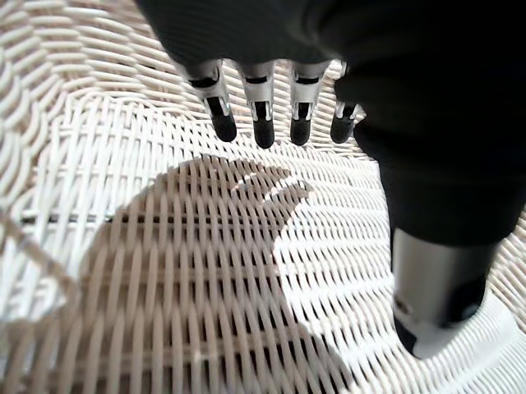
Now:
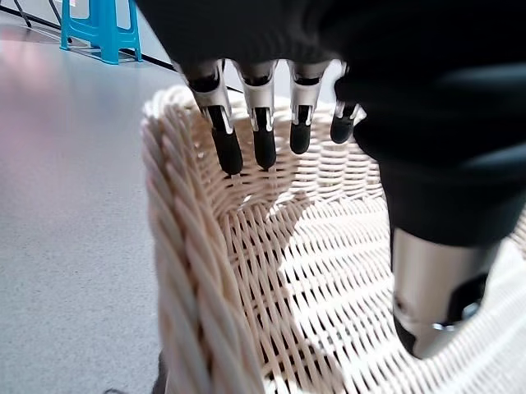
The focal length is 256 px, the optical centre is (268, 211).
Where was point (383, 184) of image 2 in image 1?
on the gripper
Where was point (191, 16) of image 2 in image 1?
on the gripper
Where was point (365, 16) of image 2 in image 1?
on the gripper
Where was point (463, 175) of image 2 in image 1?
on the gripper
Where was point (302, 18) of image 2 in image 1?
on the gripper
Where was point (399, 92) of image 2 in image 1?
on the gripper
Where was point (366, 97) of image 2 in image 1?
on the gripper
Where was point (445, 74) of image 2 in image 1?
on the gripper
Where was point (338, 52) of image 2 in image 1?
on the gripper
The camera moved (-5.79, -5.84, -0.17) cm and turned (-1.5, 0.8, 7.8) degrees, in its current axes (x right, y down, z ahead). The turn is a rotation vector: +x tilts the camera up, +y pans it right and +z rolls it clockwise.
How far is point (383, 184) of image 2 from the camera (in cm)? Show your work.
Match in image 1: it moves with the camera, so can't triangulate
Depth by eye ≈ 6.3 cm
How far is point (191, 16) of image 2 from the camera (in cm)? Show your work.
Match in image 1: it moves with the camera, so can't triangulate
Depth by eye ≈ 6.3 cm
